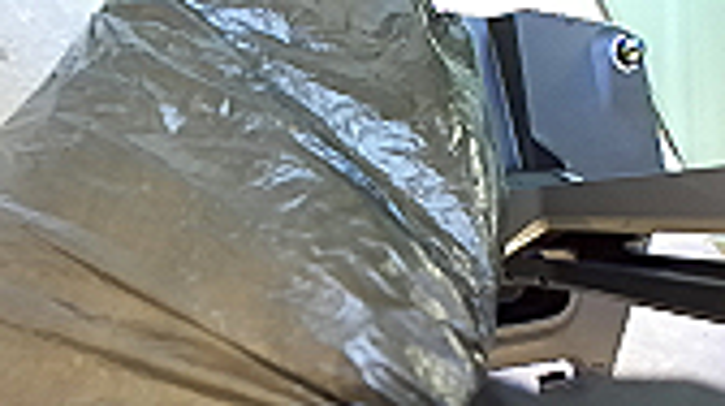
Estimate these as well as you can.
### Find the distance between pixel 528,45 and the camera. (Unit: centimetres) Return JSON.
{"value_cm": 53.7}

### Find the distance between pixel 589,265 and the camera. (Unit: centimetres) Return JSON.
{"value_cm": 26.0}

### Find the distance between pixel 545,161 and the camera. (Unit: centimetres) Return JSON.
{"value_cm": 51.5}

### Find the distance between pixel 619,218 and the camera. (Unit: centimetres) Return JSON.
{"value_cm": 22.3}

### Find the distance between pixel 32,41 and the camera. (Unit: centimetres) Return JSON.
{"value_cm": 58.4}

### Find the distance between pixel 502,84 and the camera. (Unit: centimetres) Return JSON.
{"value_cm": 55.0}

